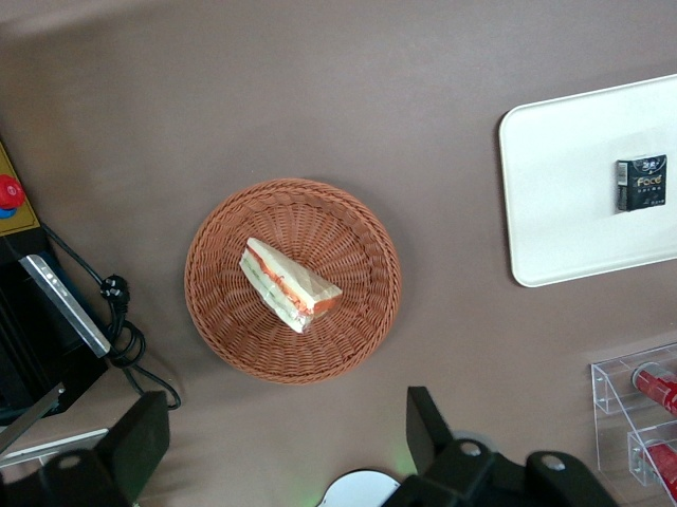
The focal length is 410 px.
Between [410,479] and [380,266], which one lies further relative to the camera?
[380,266]

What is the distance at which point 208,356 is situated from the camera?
24.87 inches

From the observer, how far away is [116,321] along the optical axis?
58.8 cm

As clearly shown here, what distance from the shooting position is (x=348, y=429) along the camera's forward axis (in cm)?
67.4

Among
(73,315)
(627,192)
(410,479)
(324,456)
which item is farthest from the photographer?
(324,456)

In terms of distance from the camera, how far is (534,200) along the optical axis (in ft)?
1.942

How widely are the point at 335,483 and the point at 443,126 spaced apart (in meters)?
0.592

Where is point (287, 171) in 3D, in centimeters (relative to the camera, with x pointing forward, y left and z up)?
(56.8, 7.5, 12.1)

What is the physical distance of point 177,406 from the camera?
644 millimetres

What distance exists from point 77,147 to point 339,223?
1.204 feet

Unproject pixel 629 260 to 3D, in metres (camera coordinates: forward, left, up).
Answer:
(0.623, -0.441, -0.002)

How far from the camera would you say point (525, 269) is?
0.617 m

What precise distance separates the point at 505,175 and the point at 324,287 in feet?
0.990

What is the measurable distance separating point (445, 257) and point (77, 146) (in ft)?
1.755

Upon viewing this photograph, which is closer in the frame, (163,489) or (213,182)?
(213,182)

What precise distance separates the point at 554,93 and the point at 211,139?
47.3 cm

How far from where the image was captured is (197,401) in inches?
25.58

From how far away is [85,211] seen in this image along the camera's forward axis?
570 millimetres

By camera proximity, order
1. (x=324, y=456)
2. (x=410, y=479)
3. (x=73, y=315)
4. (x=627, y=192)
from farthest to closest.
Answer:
(x=324, y=456), (x=627, y=192), (x=73, y=315), (x=410, y=479)

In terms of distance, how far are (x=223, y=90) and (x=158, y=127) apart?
0.333ft

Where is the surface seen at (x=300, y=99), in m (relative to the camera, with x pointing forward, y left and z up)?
(0.546, 0.054, 0.213)

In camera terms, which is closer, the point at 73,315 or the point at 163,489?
the point at 73,315

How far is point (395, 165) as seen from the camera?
0.573 metres
